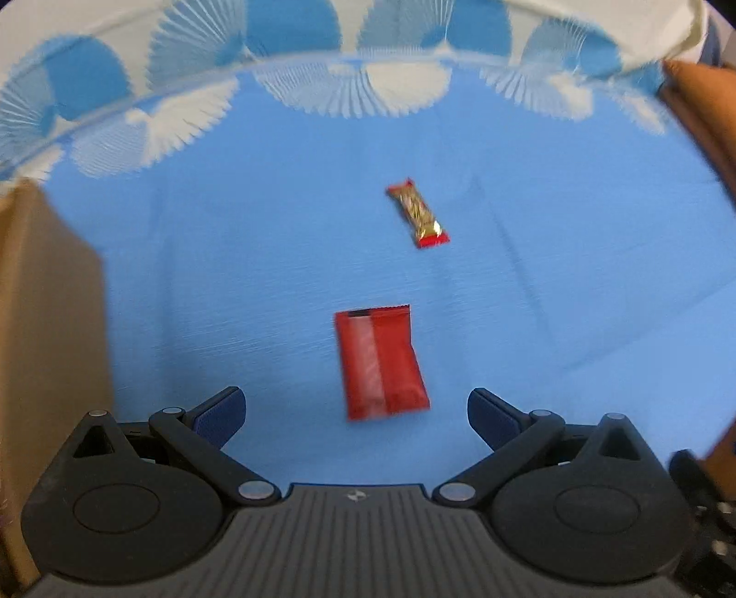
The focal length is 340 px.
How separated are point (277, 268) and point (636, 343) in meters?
0.333

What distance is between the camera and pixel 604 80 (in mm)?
441

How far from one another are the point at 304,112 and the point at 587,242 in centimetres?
33.3

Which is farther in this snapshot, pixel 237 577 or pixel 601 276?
pixel 601 276

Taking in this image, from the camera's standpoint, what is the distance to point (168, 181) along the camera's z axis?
0.970ft

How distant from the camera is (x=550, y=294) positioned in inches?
10.31

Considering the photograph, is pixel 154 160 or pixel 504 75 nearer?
pixel 154 160

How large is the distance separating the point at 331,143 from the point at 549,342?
27.5 centimetres

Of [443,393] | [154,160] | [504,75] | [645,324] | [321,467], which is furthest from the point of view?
[504,75]

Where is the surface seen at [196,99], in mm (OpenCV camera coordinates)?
(-209, -267, 344)

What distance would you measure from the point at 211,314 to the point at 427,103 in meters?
0.335

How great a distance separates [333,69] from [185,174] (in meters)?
0.241

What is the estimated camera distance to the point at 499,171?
314mm

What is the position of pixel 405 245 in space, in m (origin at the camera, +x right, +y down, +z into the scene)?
(0.038, -0.050, 0.273)

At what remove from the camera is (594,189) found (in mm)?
318

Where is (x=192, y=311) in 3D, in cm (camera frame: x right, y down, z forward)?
(-13.0, 0.3, 24.3)

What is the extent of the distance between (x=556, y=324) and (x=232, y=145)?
13.95 inches

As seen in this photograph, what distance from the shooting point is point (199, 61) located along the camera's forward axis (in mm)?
322

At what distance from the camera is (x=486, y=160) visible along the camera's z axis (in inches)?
12.57

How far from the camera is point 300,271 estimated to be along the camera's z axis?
26.0cm

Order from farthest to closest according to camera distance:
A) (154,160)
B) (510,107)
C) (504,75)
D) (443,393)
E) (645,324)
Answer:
(504,75) → (510,107) → (154,160) → (645,324) → (443,393)

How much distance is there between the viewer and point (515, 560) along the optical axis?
0.129ft
